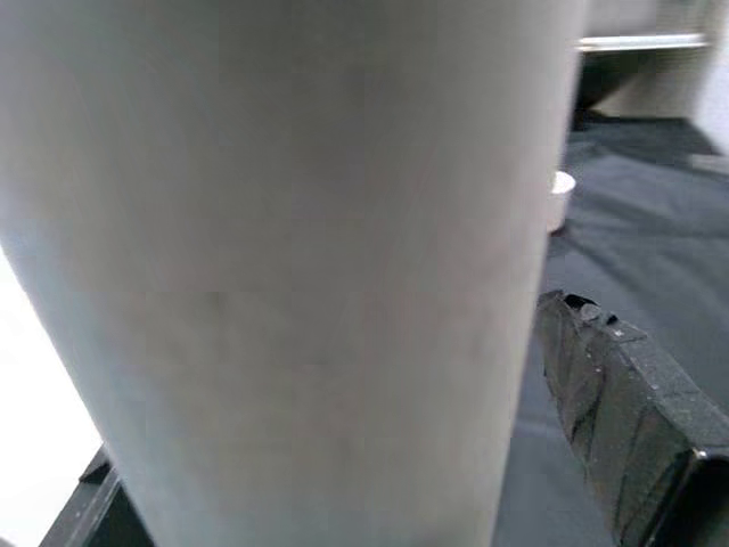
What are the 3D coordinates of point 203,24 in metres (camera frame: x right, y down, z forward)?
(-0.013, -0.020, 0.037)

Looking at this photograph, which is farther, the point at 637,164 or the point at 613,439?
the point at 637,164

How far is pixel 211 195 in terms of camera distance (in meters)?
0.04

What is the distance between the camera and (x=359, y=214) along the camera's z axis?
45 millimetres

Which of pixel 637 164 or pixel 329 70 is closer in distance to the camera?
pixel 329 70

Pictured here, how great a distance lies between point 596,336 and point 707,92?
0.58 meters

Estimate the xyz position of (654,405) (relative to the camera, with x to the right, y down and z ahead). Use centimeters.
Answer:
(3.9, 1.8, 6.2)

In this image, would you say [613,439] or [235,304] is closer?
[235,304]

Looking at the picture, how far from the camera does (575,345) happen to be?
81 millimetres

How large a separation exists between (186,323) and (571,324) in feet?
0.22

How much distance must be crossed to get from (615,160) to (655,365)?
0.42 m

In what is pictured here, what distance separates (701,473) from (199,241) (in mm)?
65

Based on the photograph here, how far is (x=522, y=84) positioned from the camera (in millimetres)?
46

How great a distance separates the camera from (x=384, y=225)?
1.82 inches

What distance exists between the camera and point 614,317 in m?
0.08

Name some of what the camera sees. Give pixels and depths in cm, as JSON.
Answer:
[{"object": "leg", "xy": [285, 250], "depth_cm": 4.6}]

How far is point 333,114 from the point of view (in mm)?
41

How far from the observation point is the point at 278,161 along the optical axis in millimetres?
42
